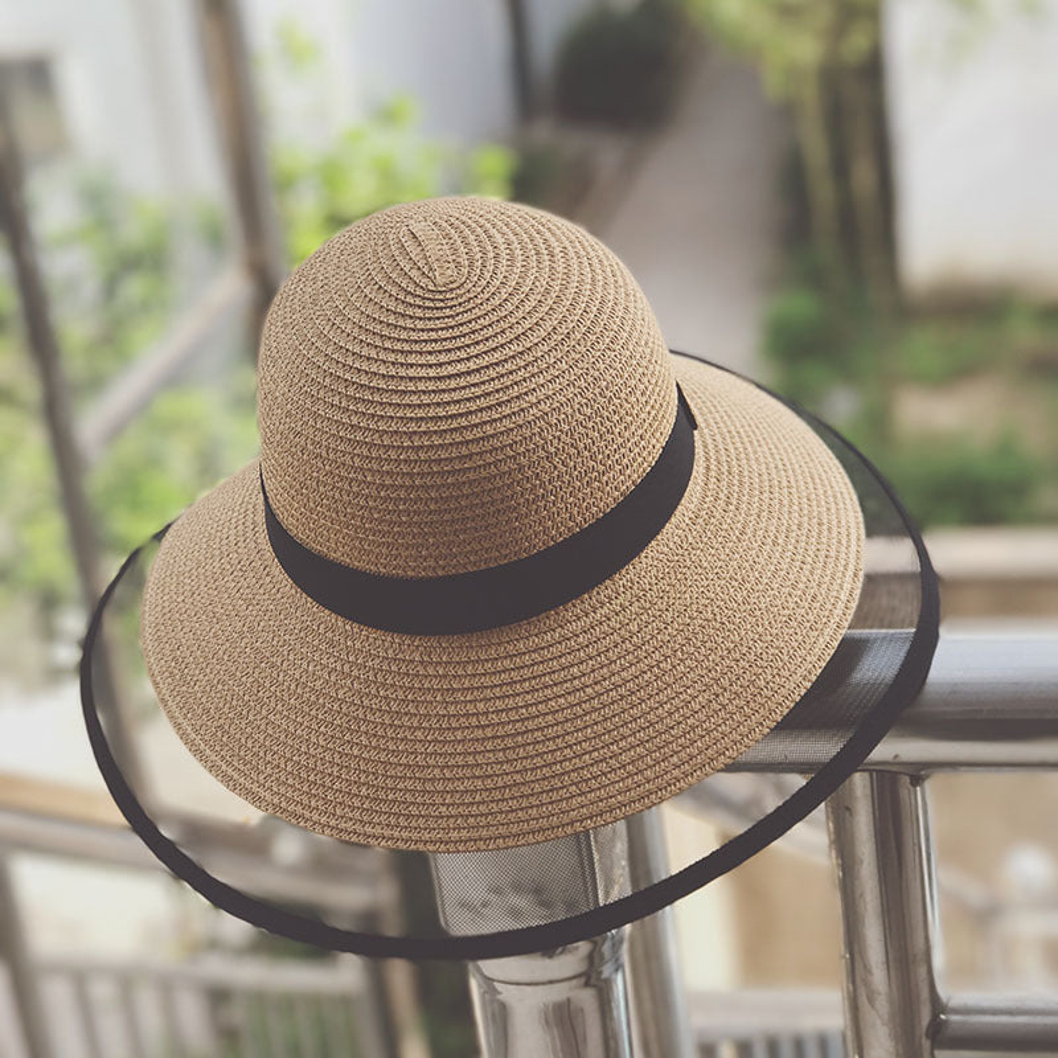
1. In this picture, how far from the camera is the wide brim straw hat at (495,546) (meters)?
0.930
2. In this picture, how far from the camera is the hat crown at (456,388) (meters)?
0.917
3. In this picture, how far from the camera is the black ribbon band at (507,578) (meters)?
0.935
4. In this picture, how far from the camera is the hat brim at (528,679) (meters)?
0.939
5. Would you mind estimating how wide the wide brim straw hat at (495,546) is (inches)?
12.0
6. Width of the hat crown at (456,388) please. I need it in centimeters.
17.4
